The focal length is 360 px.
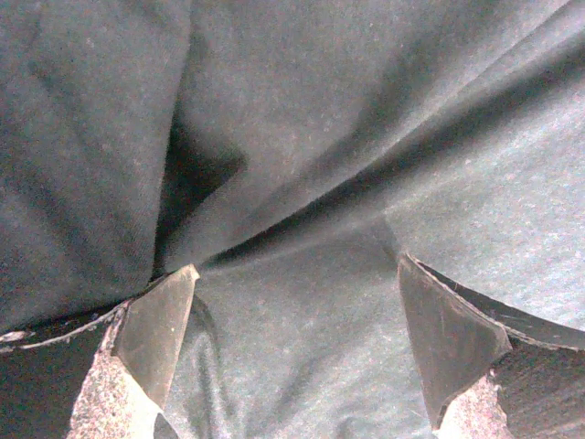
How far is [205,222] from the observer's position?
0.116 metres

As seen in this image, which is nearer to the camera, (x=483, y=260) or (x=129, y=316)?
(x=129, y=316)

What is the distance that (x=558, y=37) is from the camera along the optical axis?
0.108m

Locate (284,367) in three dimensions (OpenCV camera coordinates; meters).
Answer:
(-0.006, 0.070, 0.171)

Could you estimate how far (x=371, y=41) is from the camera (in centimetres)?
10.2

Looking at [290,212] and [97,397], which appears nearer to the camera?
[97,397]

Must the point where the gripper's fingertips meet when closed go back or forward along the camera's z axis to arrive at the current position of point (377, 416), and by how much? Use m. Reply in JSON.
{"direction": "forward", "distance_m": 0.058}

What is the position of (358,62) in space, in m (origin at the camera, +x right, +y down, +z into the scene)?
(0.018, -0.046, 0.105)

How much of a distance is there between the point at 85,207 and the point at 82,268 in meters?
0.018

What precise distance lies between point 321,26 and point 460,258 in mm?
104

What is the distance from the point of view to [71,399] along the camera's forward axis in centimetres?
7.0

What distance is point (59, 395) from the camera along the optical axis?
67 millimetres

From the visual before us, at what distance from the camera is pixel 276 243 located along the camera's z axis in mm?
132

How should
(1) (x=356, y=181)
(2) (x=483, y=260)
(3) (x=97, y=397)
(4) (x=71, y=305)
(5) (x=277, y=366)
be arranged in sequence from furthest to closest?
(5) (x=277, y=366) > (2) (x=483, y=260) > (1) (x=356, y=181) > (4) (x=71, y=305) > (3) (x=97, y=397)

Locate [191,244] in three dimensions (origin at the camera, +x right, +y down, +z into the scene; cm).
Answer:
(-3.5, 0.8, 11.9)

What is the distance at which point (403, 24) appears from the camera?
3.99 inches

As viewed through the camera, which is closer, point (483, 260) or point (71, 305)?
point (71, 305)

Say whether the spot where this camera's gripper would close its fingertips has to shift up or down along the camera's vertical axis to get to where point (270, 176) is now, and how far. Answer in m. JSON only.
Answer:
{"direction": "up", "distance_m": 0.033}

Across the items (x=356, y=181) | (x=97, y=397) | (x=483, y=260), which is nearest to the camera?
(x=97, y=397)

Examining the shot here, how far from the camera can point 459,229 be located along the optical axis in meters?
0.140

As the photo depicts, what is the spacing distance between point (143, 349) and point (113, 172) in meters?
0.051

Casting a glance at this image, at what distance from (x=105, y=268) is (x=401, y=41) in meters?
0.110

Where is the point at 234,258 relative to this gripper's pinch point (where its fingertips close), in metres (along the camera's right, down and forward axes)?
(-0.022, -0.005, -0.017)

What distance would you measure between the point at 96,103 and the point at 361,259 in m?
0.104

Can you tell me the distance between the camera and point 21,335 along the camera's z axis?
2.87 inches

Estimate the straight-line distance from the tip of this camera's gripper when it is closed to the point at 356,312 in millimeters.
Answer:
35

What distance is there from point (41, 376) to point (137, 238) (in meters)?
0.051
